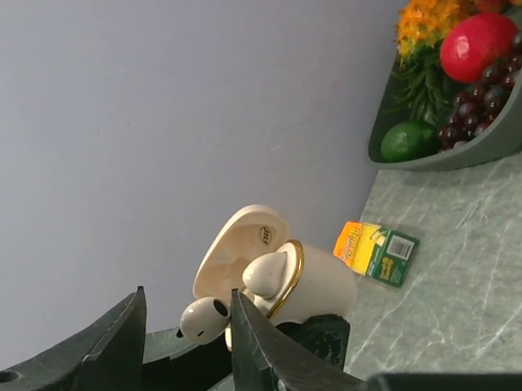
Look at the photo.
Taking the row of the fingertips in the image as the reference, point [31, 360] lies below it.
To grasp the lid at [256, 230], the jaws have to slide right.
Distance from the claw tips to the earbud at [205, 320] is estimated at 2.7 centimetres.
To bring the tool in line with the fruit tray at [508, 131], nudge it right.
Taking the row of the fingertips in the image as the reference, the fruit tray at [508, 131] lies above it.
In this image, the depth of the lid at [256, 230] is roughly 15.1 centimetres.
